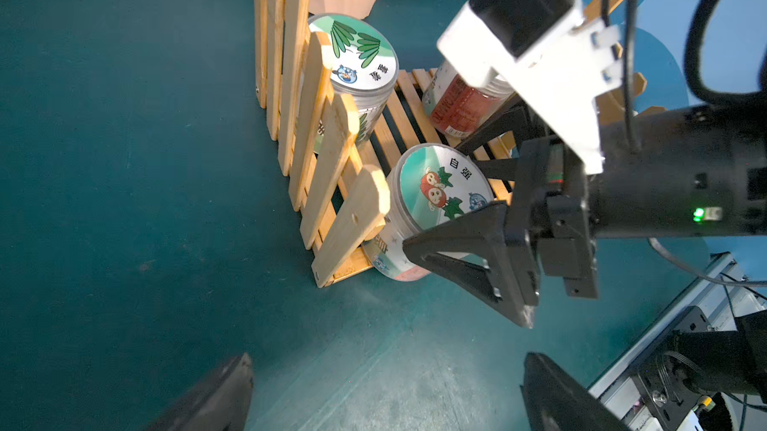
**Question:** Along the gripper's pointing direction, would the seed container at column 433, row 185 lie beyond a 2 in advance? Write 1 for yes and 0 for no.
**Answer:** 1

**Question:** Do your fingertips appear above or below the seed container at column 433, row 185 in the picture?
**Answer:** below

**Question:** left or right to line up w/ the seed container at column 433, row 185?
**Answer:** right

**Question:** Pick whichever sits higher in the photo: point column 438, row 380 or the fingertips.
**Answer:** the fingertips

